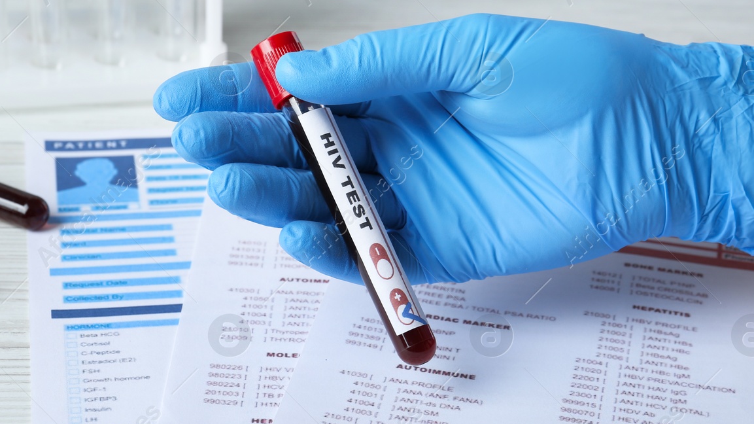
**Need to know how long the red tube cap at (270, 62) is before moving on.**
21mm

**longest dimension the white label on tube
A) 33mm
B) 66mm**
B) 66mm

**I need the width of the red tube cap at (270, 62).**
14mm

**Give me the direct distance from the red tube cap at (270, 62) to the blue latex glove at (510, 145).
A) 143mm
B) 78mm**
B) 78mm

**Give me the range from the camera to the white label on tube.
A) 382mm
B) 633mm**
A) 382mm

